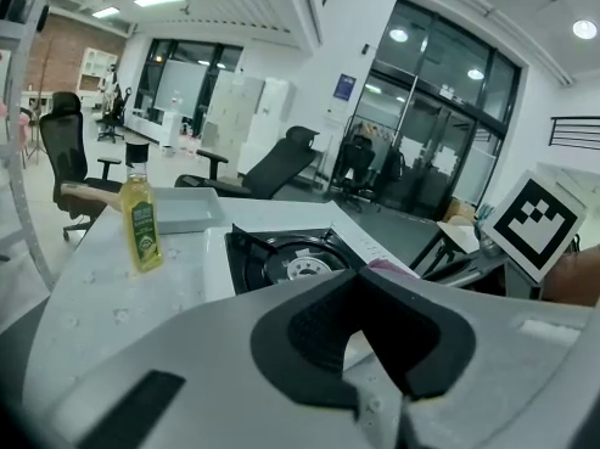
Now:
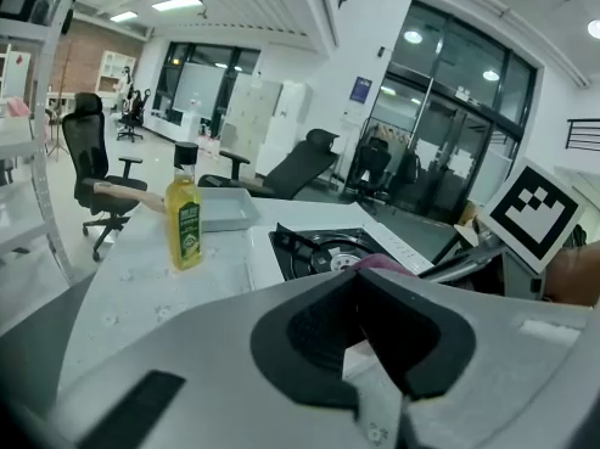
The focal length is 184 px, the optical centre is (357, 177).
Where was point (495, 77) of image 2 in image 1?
[480, 75]
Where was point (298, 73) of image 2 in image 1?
[281, 70]
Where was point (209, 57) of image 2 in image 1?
[192, 54]
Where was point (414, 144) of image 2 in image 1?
[398, 141]
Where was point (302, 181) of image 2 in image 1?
[282, 180]
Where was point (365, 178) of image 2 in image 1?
[349, 176]
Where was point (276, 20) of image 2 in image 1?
[260, 16]
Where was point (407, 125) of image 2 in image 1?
[391, 123]
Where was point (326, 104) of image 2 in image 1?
[309, 101]
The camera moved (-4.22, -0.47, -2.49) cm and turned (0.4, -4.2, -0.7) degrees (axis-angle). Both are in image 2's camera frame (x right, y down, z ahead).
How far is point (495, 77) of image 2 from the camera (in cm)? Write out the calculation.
Match in image 1: (480, 75)
Lens distortion: too large to triangulate
Depth by eye ≈ 339.7 cm
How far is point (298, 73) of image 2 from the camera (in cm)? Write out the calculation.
Match in image 1: (281, 70)
Lens distortion: too large to triangulate
Depth by eye ≈ 304.7 cm
